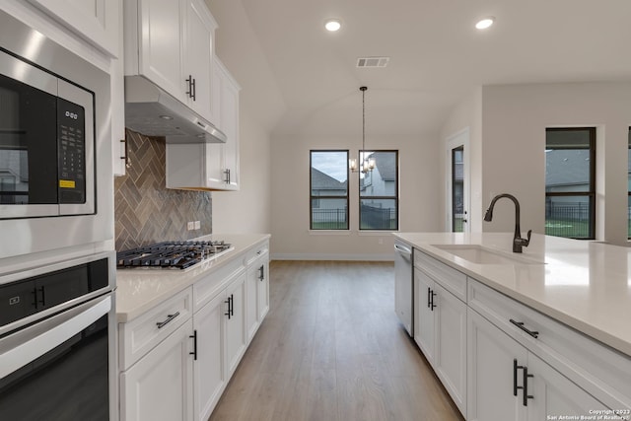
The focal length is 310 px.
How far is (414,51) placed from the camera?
3889 millimetres

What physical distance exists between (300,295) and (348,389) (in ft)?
7.00

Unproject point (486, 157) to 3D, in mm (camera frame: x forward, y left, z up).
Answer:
(4633, -2517, 783)

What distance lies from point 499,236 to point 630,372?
244 centimetres

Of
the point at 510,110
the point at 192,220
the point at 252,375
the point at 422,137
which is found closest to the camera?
the point at 252,375

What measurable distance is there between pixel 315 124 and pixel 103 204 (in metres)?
5.64

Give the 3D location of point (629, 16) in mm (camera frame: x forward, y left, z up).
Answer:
(3357, -3349, 2071)

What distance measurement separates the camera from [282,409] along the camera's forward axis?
1893mm

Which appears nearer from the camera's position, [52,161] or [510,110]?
[52,161]

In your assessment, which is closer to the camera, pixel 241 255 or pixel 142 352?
pixel 142 352

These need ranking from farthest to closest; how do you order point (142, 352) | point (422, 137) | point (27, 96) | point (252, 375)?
1. point (422, 137)
2. point (252, 375)
3. point (142, 352)
4. point (27, 96)

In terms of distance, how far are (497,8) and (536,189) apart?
8.84 feet

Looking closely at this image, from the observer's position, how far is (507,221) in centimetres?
464

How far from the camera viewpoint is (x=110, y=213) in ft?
2.96

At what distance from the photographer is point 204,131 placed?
206 centimetres

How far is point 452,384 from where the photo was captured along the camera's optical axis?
1.82 meters

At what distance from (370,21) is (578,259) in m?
2.95

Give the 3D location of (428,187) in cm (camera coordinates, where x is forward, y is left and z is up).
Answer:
(655, -235, 47)

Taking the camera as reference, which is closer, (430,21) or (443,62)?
(430,21)

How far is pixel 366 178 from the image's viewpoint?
6723mm

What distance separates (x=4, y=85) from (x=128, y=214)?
1.50m

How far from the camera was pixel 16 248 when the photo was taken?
2.06 feet

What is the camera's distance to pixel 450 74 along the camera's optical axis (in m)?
4.45
